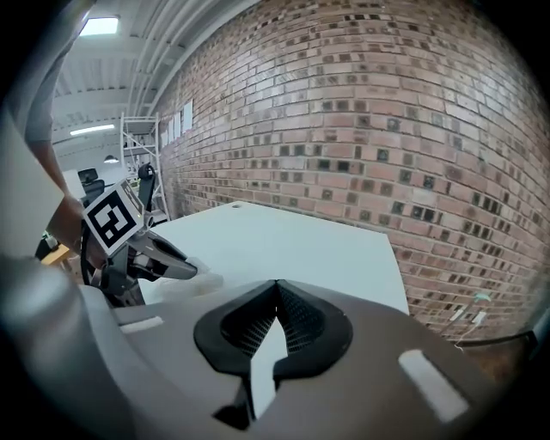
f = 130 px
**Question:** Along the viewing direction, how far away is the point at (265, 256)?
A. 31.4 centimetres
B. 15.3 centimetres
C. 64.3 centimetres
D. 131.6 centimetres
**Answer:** A. 31.4 centimetres

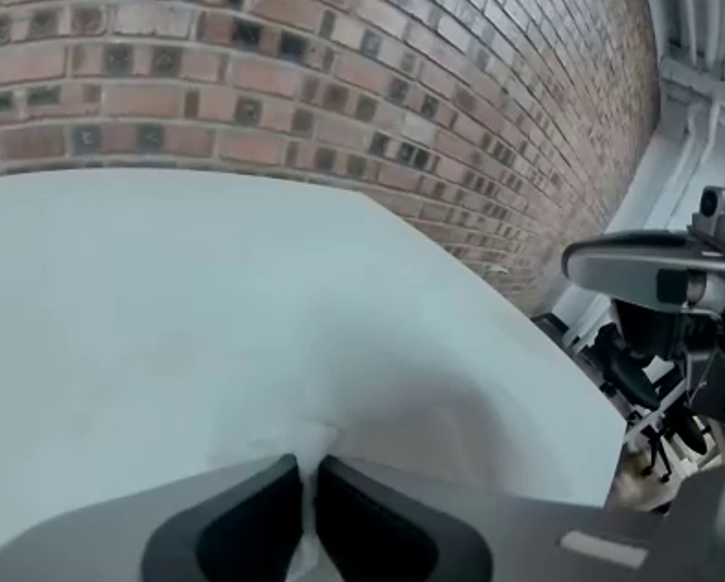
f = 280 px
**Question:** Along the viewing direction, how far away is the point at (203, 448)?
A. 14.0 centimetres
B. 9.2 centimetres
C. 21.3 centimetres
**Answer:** B. 9.2 centimetres

